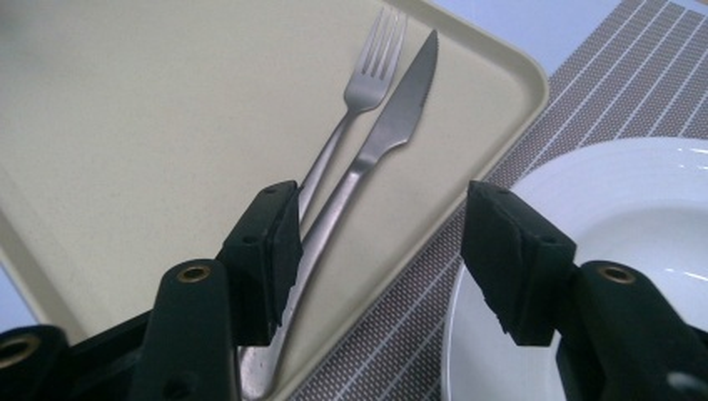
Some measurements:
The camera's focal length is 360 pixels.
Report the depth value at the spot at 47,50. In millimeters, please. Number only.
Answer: 232
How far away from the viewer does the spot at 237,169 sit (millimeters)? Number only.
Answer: 188
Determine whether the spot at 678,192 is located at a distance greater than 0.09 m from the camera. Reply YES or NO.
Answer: YES
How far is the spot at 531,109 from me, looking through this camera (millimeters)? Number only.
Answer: 199
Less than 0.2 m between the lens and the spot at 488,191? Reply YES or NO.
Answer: YES
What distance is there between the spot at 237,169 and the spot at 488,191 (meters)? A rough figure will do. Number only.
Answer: 0.13
